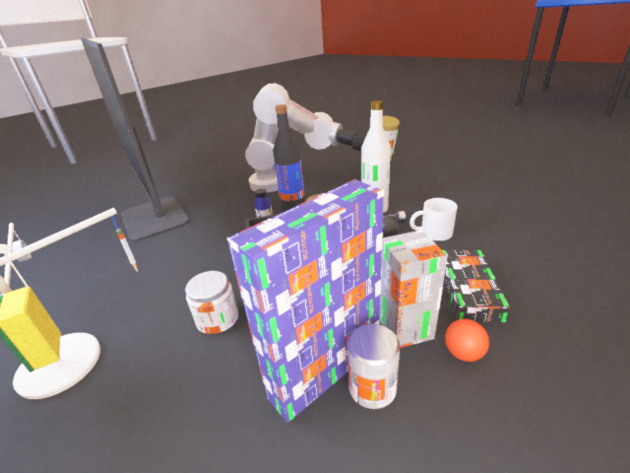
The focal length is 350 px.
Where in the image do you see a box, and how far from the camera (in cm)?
[473, 288], 68.3 cm

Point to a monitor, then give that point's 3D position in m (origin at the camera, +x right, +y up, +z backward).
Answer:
[142, 214], at (-0.541, 0.069, -1.108)

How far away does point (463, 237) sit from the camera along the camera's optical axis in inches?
34.97

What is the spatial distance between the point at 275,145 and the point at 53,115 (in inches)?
45.22

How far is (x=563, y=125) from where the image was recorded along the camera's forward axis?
153.2cm

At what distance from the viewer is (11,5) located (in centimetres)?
156.7

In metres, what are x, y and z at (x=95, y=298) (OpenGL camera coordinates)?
(-0.495, -0.139, -0.800)

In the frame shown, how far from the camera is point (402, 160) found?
1344mm

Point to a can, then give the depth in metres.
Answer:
[373,366], 0.475 metres

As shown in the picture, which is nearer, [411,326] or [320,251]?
[320,251]

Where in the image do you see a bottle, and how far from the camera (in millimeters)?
(287, 163), 979 millimeters

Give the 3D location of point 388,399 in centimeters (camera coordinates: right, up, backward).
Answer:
(10.9, -24.2, -52.5)

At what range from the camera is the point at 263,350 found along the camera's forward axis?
0.465 metres

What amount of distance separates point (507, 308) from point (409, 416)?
0.893ft

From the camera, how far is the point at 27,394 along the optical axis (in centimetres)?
58.6

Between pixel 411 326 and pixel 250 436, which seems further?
pixel 411 326

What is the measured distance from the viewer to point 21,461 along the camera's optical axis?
50.8cm

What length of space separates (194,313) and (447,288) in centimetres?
50.6

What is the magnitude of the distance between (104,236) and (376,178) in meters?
0.798

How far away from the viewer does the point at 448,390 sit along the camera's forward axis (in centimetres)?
55.0

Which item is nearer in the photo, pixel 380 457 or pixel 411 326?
pixel 380 457
